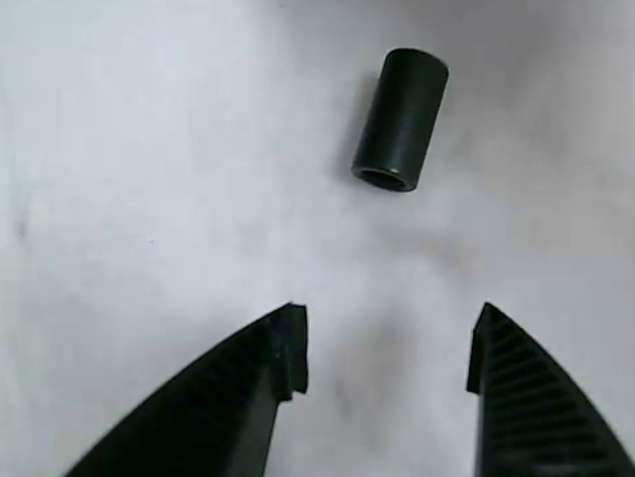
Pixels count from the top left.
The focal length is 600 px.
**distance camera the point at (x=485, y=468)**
8.3 centimeters.

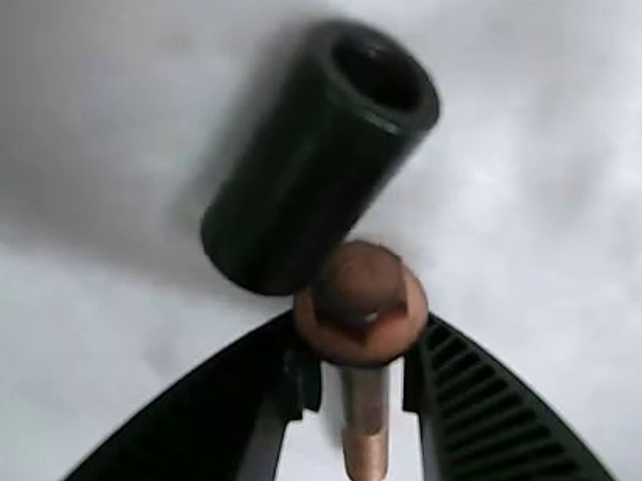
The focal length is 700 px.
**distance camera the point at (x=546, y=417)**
9.9 centimeters.

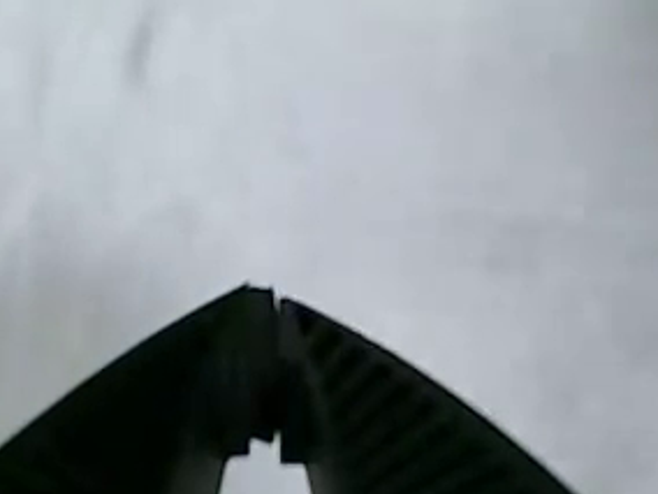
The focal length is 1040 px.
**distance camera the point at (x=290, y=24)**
19.8 centimeters.

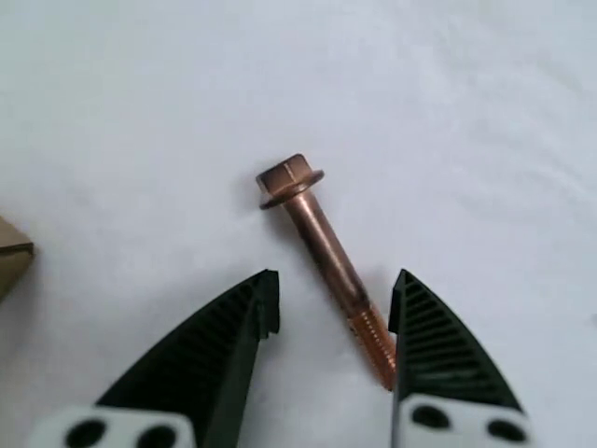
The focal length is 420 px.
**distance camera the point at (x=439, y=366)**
8.9 centimeters.

